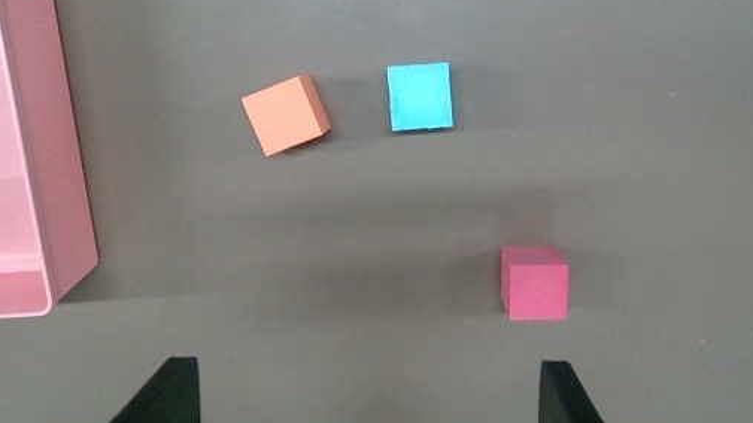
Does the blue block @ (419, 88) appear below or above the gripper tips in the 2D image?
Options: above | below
above
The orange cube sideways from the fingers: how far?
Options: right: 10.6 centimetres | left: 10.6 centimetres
left: 10.6 centimetres
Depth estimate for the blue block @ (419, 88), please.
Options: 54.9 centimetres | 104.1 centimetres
54.9 centimetres
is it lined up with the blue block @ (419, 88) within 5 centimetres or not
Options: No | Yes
No
